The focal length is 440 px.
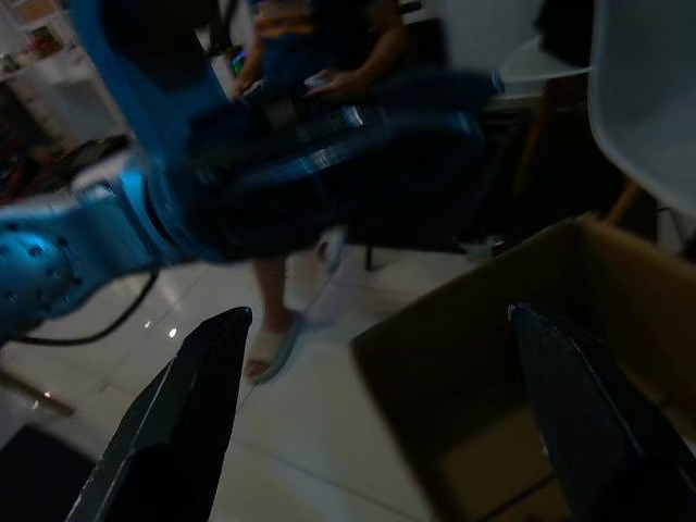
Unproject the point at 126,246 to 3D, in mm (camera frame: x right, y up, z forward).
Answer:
(-83, 3, 165)

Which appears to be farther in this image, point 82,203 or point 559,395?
point 82,203

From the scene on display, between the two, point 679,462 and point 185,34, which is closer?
point 679,462

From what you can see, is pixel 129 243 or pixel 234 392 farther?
pixel 129 243

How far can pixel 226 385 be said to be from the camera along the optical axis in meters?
0.088

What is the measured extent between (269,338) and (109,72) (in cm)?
96.9

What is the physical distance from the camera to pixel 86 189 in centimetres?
17.0

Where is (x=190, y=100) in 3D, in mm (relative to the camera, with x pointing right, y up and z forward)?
(-52, 52, 147)

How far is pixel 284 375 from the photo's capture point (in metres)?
1.037

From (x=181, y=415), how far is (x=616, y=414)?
7.1 cm

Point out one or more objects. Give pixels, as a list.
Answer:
- person (315, 66)

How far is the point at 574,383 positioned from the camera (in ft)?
0.261

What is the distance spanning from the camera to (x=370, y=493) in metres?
0.823

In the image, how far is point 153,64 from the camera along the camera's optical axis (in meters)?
0.139

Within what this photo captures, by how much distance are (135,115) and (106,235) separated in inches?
1.95

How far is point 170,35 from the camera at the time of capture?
13.8 cm

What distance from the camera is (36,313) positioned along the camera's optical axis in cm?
19.6
